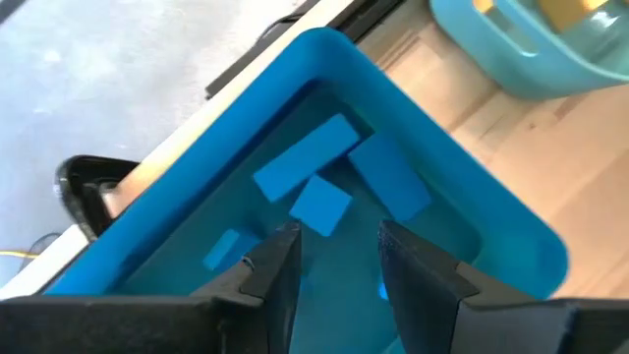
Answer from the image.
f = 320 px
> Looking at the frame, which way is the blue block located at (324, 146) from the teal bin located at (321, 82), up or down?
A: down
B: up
A
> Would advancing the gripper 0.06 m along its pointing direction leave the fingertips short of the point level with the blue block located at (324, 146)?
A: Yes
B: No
A
